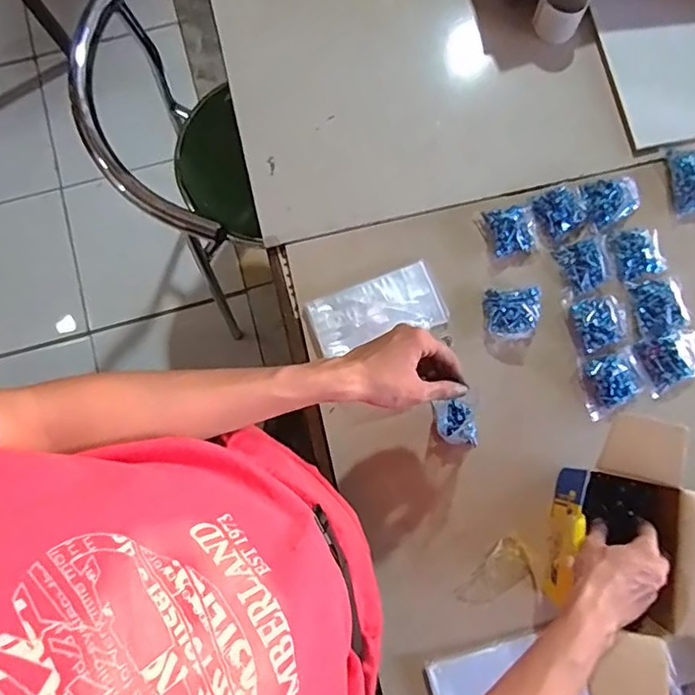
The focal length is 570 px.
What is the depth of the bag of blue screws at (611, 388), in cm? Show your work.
Edge pixels: (603, 354), (619, 410)
Actual size ≈ 6.9 cm
Size in pixels = √((619 - 603)² + (410 - 354)²) = 58 px
Depth = focal length × actual size / size in pixels = 570 × 6.9 / 58 = 67.8 cm
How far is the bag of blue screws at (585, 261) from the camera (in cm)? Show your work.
Edge pixels: (575, 240), (593, 292)
Actual size ≈ 6.8 cm
Size in pixels = √((593 - 575)² + (292 - 240)²) = 55 px
Depth = focal length × actual size / size in pixels = 570 × 6.8 / 55 = 70.5 cm
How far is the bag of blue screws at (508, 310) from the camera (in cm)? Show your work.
Edge pixels: (482, 313), (541, 313)
Actual size ≈ 7.0 cm
Size in pixels = 541 - 482 = 59 px
Depth = focal length × actual size / size in pixels = 570 × 7.0 / 59 = 67.6 cm
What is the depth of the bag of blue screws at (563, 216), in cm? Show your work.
Edge pixels: (548, 189), (572, 238)
Actual size ≈ 6.8 cm
Size in pixels = √((572 - 548)² + (238 - 189)²) = 55 px
Depth = focal length × actual size / size in pixels = 570 × 6.8 / 55 = 70.5 cm
